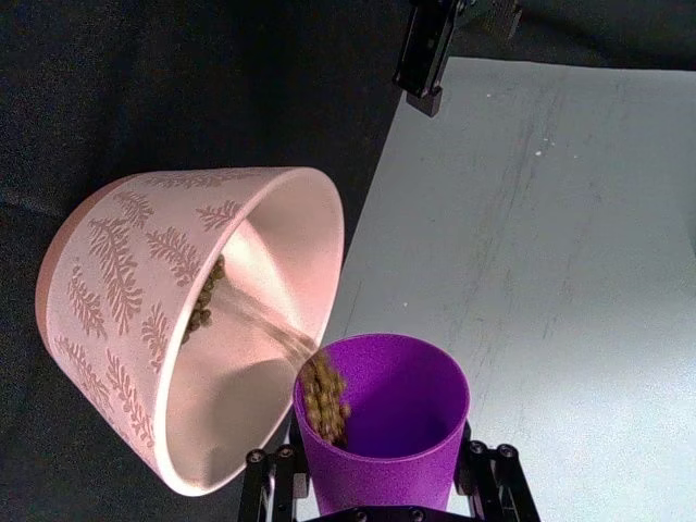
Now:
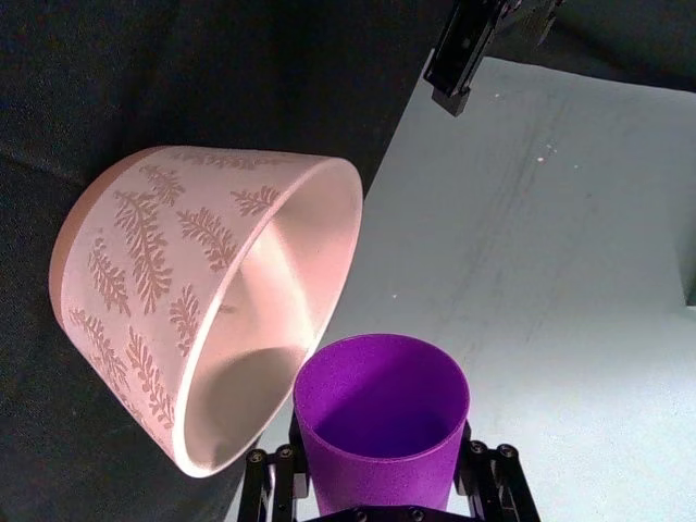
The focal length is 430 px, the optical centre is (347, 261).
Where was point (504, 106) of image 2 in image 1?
[496, 104]
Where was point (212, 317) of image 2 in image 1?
[181, 331]
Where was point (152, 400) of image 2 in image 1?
[134, 420]
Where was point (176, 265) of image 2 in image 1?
[146, 285]
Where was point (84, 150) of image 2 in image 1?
[58, 184]
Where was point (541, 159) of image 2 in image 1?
[539, 153]
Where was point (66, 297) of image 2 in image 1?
[51, 327]
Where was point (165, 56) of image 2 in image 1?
[132, 86]
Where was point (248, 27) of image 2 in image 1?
[215, 52]
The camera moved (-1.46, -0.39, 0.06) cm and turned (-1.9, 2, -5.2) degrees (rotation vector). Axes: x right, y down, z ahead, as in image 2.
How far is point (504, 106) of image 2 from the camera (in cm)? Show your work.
Match in image 1: (496, 104)
Lens distortion: small
Corrected for the turn = (496, 104) rotated by (1.9, -2, 5.2) degrees = (495, 103)
Shift in x = 495 - 504 = -9 px, too small to triangulate
Depth by eye ~ 77.1 cm
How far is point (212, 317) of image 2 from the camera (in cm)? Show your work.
Match in image 1: (181, 331)
Lens distortion: small
Corrected for the turn = (181, 331) rotated by (1.9, -2, 5.2) degrees = (159, 301)
Shift in x = 159 - 212 = -53 px
Pixels from centre = 159 - 347 = -188 px
Depth = (focal length * move right - pixels from centre * move ahead) / shift = (430 * (-1.46) - (-188) * 0.06) / (-53) = (-627.8 - (-11.28)) / (-53) = -616.52 / (-53) = 11.6 cm
